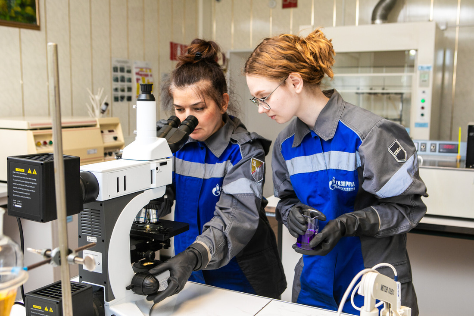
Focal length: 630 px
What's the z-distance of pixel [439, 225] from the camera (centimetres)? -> roughly 237.4 cm
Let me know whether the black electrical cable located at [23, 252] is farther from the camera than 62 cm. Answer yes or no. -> yes
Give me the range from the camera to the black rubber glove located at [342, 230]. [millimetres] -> roughly 1575 mm
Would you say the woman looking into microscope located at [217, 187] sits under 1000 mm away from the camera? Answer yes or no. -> no
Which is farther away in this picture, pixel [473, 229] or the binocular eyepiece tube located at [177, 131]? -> pixel [473, 229]
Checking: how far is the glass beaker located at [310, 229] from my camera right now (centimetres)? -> roughly 159.9 cm
